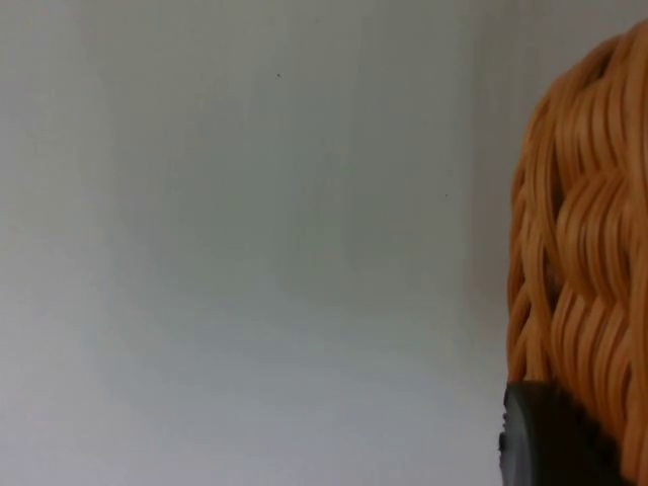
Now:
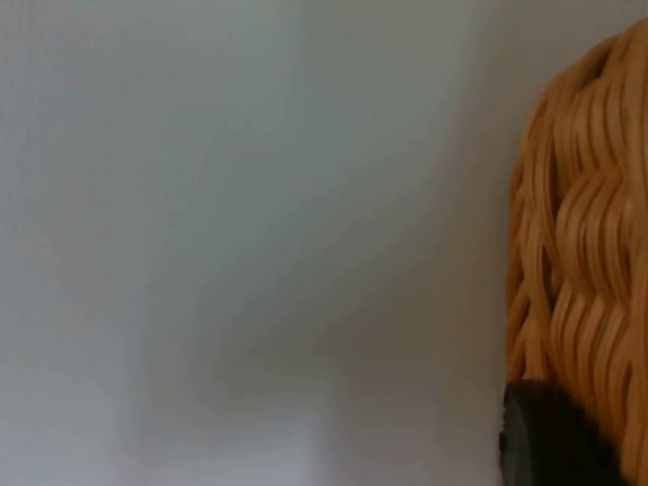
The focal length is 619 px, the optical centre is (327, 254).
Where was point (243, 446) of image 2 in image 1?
out of view
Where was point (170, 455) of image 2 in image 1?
out of view
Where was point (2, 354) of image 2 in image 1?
out of view
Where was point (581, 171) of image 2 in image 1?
moved
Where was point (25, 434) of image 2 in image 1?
out of view
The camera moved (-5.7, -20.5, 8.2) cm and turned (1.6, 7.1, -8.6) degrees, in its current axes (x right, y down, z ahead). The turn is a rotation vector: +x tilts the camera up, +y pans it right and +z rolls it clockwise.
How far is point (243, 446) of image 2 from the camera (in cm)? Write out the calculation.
Same point in image 1: out of view, so can't triangulate
Depth ≈ 13.8 cm
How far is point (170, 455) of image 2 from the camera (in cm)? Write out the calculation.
Same point in image 1: out of view, so can't triangulate
Depth ≈ 13.2 cm
